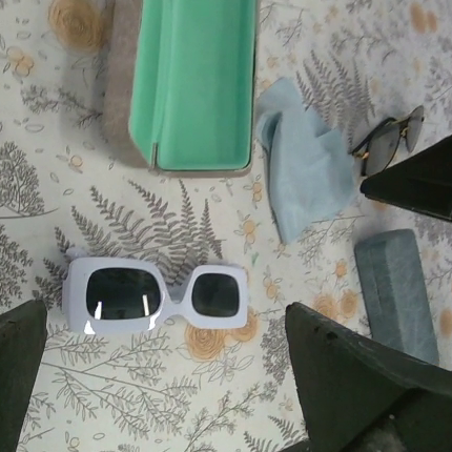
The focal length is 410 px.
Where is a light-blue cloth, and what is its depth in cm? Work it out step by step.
Position in the image: (310, 163)
Endpoints: (291, 81), (319, 220)
Apparent size = √((319 − 291)² + (220 − 81)²) = 142 px
Physical size ≈ 13.5 cm
Distance from the camera = focal length × physical size ÷ apparent size = 410 × 13.5 ÷ 142 = 39.0 cm
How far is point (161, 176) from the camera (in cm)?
30.2
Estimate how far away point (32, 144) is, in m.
0.25
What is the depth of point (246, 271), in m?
0.34
